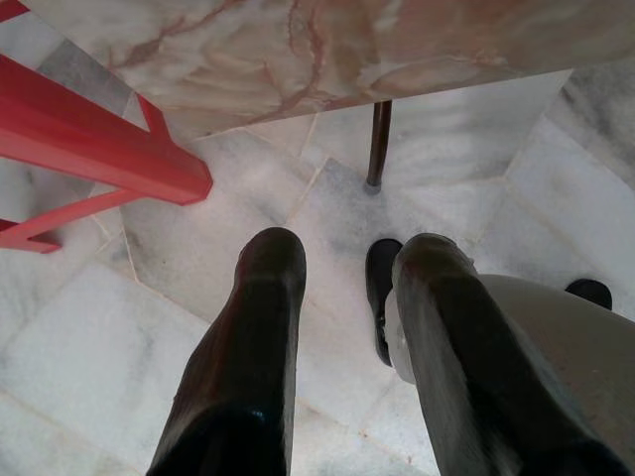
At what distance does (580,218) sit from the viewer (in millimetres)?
617

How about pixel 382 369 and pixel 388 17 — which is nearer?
pixel 388 17

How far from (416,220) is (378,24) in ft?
1.360

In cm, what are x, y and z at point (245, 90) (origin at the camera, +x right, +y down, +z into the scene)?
(-6.0, -11.8, 32.1)

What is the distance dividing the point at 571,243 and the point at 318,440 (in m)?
0.506

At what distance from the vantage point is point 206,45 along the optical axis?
249 mm

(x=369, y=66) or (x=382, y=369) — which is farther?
(x=382, y=369)

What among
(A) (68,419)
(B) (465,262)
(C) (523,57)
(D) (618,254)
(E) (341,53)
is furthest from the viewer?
(A) (68,419)

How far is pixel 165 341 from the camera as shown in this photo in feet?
2.205

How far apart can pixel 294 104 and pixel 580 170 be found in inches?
19.61

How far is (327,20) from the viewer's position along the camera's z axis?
242 millimetres

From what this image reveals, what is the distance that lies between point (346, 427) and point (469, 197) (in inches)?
16.35

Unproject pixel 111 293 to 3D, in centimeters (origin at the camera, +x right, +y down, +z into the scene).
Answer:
(-35.7, 9.4, 68.2)

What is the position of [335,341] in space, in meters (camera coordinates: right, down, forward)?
(0.025, 0.167, 0.644)

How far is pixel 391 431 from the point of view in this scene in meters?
0.633

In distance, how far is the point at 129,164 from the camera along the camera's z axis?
47.9 cm

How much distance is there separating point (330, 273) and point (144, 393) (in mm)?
377

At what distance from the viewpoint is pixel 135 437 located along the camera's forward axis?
26.67 inches

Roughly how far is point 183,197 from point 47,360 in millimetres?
389

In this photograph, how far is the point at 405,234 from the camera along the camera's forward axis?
638 mm

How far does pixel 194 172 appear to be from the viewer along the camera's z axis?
0.615 meters

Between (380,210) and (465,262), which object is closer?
(465,262)

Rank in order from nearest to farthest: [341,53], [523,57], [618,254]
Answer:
[341,53] < [523,57] < [618,254]
